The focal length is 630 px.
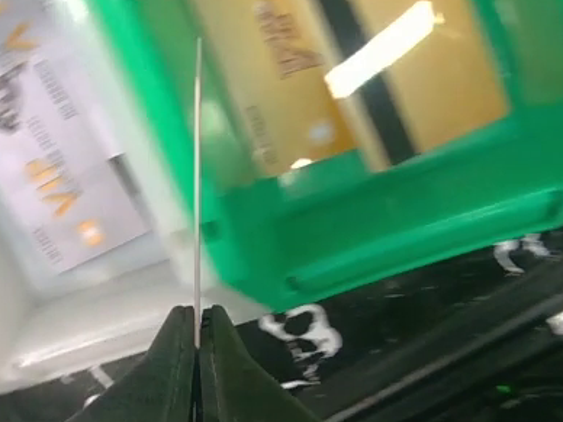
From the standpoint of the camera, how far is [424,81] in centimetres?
24.1

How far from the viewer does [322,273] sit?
22.6 cm

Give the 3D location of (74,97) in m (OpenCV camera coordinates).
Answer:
(-0.084, -0.046, 0.249)

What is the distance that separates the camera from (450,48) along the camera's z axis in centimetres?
23.7

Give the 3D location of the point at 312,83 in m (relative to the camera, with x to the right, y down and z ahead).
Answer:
(0.011, -0.048, 0.244)

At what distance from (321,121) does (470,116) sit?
0.055 meters

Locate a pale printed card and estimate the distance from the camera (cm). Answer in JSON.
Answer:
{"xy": [39, 176], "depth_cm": 26.3}

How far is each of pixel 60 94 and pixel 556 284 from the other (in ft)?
0.720

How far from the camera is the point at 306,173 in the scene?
256 millimetres

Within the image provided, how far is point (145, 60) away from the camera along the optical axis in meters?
0.171

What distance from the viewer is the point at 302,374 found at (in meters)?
0.296

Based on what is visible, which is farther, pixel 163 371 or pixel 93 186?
pixel 93 186

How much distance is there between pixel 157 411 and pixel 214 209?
0.106 meters

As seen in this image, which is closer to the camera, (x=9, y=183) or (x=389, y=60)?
(x=389, y=60)

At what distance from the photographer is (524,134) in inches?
9.53

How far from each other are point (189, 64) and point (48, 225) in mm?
111

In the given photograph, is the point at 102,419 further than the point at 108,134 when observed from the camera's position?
No

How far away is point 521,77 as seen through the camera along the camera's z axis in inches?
9.22
